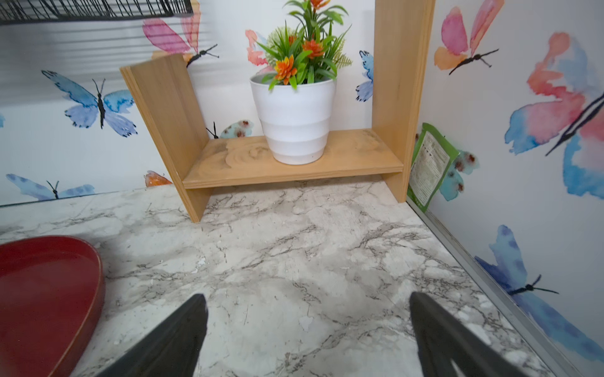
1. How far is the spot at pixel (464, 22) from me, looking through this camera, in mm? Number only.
297
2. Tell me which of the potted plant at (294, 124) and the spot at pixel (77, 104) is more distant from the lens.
spot at pixel (77, 104)
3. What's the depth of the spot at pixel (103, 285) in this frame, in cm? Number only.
26.1
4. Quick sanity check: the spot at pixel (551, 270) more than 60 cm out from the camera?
no
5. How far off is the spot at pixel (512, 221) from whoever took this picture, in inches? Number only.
11.0
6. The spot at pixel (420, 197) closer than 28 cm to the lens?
no
